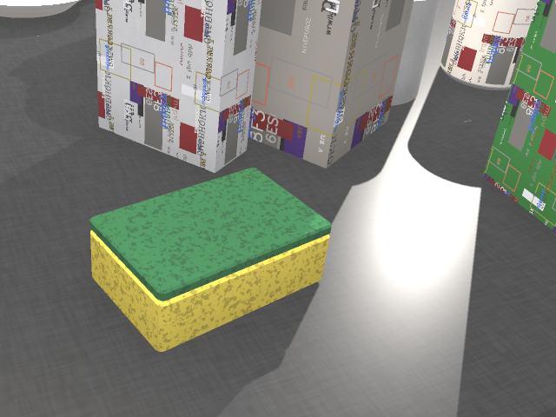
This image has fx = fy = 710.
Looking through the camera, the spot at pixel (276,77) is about 46cm away.
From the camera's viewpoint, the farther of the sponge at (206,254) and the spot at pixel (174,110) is the spot at pixel (174,110).
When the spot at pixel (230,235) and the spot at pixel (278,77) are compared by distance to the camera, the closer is the spot at pixel (230,235).
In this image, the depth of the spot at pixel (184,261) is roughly 32cm.
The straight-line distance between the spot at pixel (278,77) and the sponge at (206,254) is 18cm.
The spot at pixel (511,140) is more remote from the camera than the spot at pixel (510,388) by 14cm.
